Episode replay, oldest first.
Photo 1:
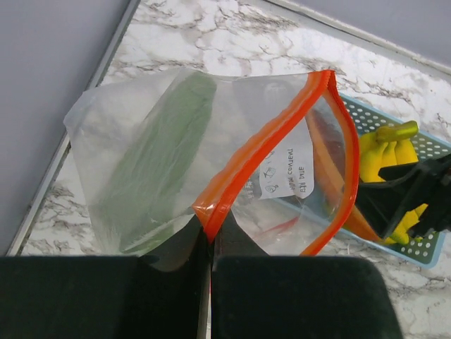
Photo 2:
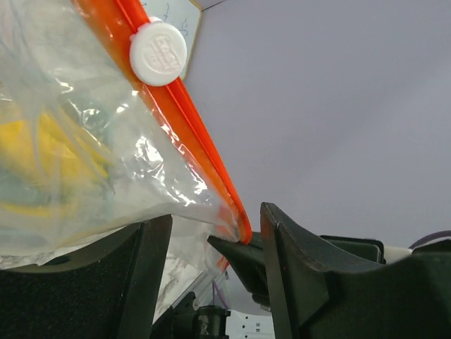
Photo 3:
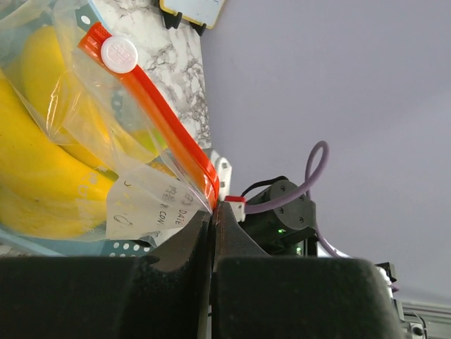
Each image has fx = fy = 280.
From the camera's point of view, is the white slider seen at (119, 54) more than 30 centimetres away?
nope
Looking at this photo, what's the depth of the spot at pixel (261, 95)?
78.1 centimetres
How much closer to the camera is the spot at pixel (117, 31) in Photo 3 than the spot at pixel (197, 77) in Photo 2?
44.0 centimetres
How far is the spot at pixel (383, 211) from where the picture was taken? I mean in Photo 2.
71.5 centimetres
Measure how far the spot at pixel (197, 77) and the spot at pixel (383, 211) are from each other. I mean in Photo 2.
65.1 centimetres
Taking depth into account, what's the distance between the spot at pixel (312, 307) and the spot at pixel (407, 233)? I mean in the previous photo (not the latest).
78.6 centimetres
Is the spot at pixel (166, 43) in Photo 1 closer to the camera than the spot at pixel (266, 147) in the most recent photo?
yep
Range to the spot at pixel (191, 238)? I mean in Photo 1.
9.3 centimetres
